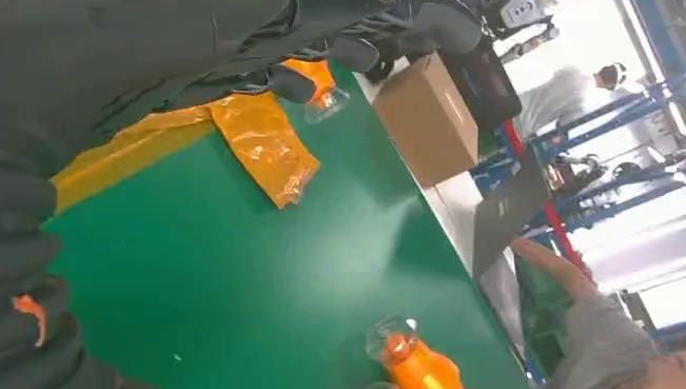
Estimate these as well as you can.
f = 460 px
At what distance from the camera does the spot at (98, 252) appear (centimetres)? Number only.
30.1
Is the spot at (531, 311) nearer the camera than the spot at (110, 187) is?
No
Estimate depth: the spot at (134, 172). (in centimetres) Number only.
35.2
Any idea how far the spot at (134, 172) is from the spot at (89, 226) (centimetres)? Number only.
6.2
